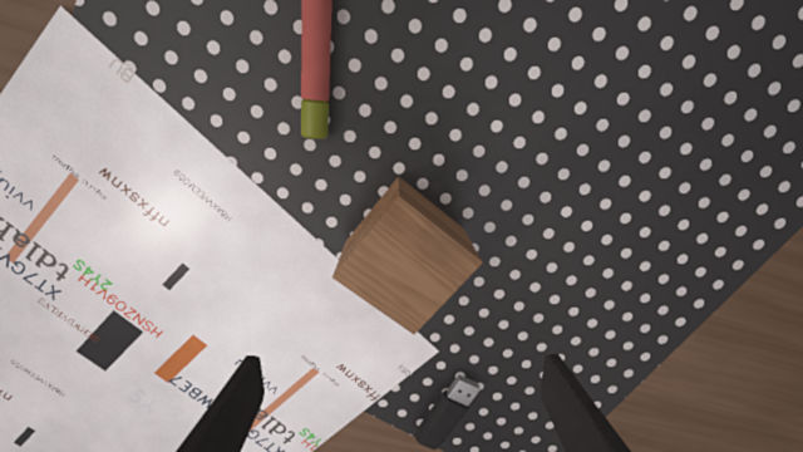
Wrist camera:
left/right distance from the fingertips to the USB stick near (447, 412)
2.3 centimetres right
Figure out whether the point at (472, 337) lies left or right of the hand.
right
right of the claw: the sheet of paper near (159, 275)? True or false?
false
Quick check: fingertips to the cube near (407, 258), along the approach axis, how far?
4.7 centimetres
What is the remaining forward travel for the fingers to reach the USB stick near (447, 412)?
7.6 centimetres
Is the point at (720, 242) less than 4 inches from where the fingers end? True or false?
false
